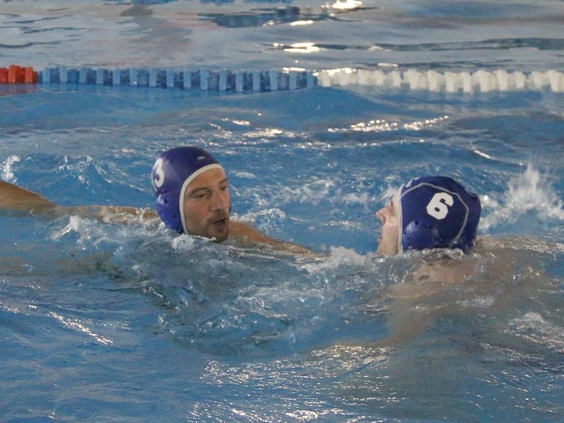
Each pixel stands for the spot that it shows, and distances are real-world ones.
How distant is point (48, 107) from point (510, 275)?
6772mm

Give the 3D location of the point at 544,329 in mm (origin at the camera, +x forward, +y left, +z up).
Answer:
(6049, -867, -390)

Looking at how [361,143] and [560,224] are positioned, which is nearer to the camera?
[560,224]

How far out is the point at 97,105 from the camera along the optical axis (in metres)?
13.1

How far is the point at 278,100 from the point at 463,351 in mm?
7633

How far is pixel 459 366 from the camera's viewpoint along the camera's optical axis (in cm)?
563

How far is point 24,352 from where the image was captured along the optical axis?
5.91 meters

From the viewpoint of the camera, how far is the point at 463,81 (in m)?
14.3

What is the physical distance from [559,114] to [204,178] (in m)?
6.18

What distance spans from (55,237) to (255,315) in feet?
6.26

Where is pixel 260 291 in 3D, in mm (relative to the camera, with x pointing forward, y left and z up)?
(6606, 78, -289)

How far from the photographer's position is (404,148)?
11181 mm

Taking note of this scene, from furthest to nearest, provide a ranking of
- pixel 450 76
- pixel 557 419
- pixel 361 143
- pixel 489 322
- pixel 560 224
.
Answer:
pixel 450 76 > pixel 361 143 > pixel 560 224 > pixel 489 322 > pixel 557 419

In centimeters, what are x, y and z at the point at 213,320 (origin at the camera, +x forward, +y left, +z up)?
(625, 23, -37)

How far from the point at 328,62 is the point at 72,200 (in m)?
6.36

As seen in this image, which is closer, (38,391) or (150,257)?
(38,391)

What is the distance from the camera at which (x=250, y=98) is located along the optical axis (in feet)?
44.3

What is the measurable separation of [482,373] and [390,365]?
0.28 metres

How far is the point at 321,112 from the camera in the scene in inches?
508

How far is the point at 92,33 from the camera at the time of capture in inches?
732

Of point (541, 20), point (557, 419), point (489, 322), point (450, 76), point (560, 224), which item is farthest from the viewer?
point (541, 20)

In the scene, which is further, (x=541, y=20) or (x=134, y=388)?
(x=541, y=20)

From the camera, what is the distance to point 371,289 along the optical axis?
6.64 metres
